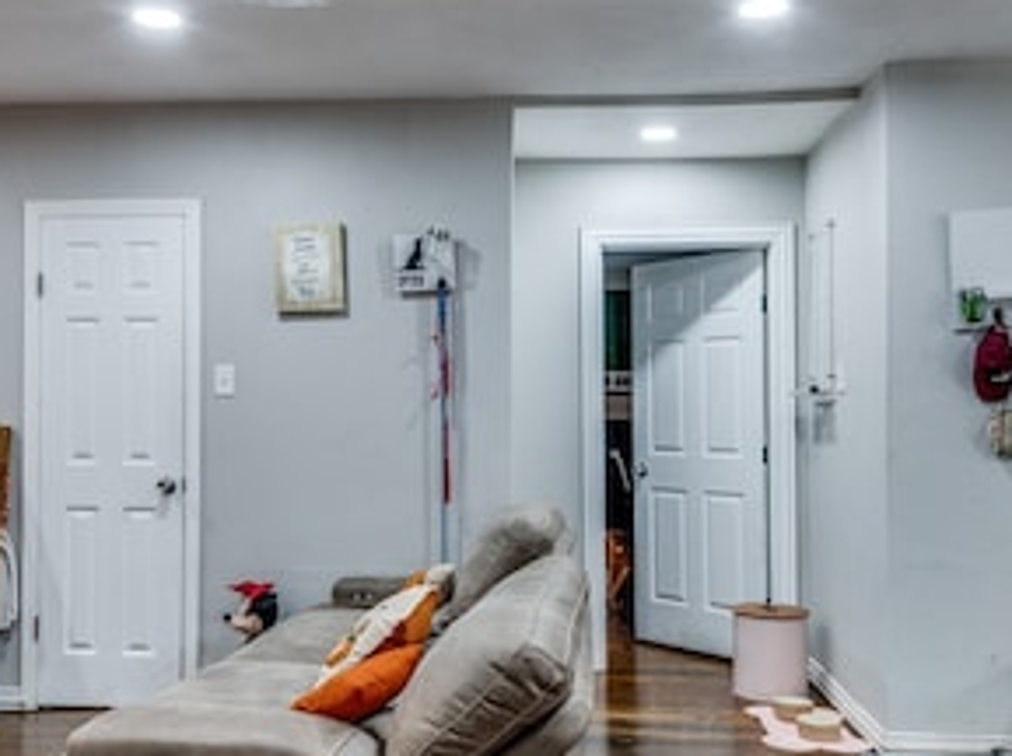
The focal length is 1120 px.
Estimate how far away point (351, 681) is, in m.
2.46
